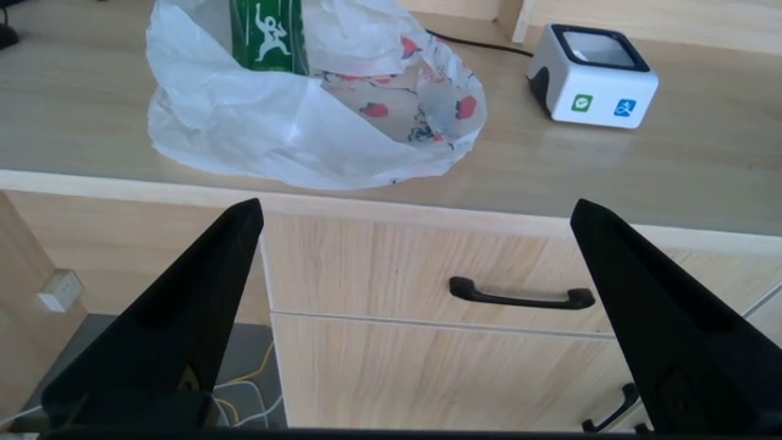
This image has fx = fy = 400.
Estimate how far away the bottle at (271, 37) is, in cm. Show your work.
Physical span ≈ 5.8 cm
Opposite edges: (232, 37), (303, 37)
Span in pixels = 303 - 232 = 71 px
Distance = focal length × physical span / span in pixels = 400 × 5.8 / 71 = 32.7 cm
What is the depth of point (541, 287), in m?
0.348
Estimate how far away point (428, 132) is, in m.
0.342
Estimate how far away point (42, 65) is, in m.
0.386
